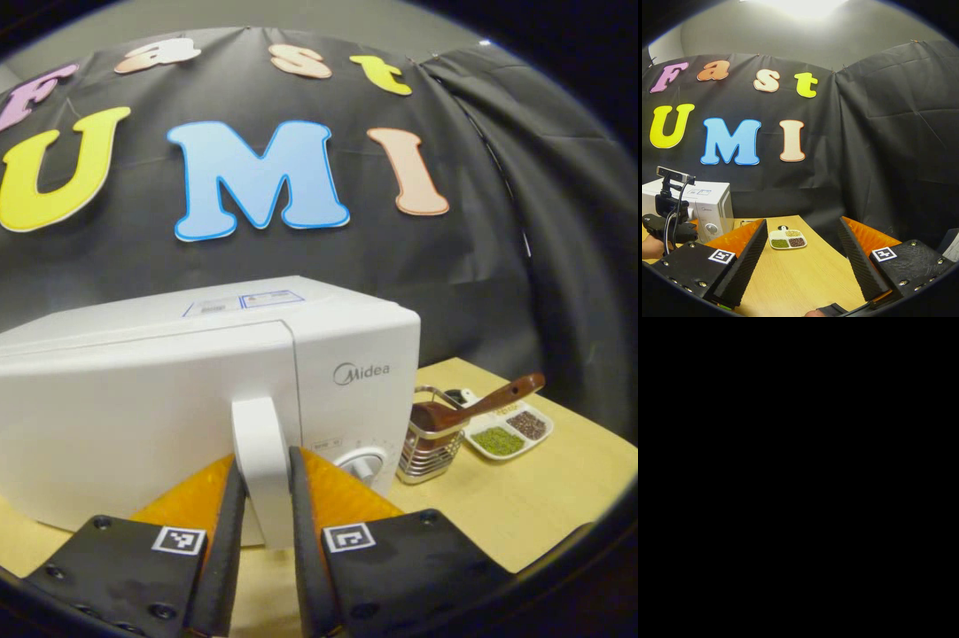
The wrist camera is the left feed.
From the white box-shaped microwave oven at (176, 406) to the brown wooden spoon at (482, 406) it is 28.9 cm.
From the lens, the brown wooden spoon at (482, 406) is about 25.7 cm away.
Along the camera's viewing axis, the white box-shaped microwave oven at (176, 406) is 12.0 cm out.
The surface at (397, 180) and the surface at (200, 343) are 70.4 cm apart.
The camera is separated from the surface at (86, 415) by 10.5 cm.
The estimated distance from the surface at (86, 415) to the surface at (307, 311) is 14.5 cm.
From the viewpoint of this photo, the surface at (153, 275) is 45.7 cm away.
The estimated depth of the surface at (50, 447) from the camera is 9.9 cm.
